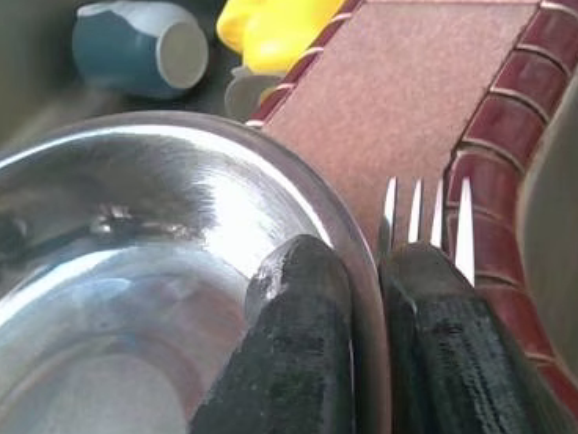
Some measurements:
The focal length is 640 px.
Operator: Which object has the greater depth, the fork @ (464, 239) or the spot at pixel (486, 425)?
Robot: fork @ (464, 239)
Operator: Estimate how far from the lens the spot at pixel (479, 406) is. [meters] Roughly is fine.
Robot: 0.06
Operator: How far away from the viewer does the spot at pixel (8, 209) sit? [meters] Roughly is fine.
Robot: 0.16
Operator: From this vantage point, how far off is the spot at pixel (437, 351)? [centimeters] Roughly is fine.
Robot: 7
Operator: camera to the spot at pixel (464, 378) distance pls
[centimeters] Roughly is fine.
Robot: 6
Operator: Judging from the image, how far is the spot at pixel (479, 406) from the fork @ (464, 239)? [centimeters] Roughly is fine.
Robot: 8
